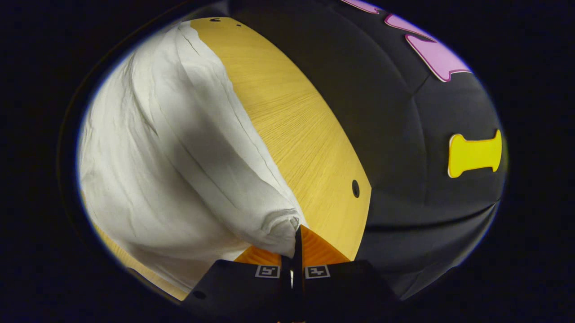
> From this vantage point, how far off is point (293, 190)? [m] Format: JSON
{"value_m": 0.201}
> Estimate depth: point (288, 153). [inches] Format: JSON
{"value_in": 8.5}
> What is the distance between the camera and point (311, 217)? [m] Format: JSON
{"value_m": 0.212}
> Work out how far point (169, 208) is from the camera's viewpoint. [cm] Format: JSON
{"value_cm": 9.4}
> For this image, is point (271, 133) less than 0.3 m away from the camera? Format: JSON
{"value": true}
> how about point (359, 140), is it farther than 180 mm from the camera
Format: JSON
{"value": true}
